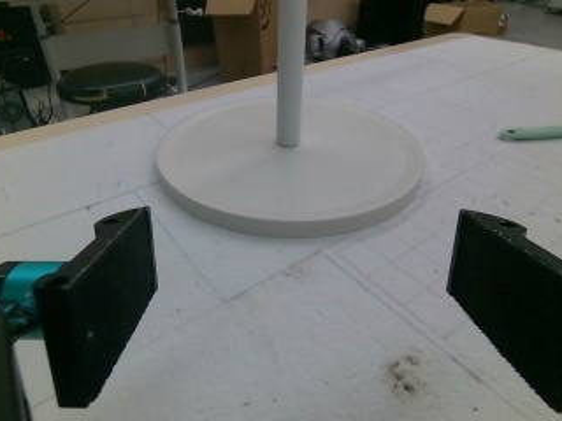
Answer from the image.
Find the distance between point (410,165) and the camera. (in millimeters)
around 289 mm
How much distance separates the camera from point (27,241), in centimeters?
around 22.6 cm
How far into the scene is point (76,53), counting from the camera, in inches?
around 64.3 in
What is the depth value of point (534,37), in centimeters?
around 315.6 cm
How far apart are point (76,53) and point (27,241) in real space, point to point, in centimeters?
around 174.5 cm
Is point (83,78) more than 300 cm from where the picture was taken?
no
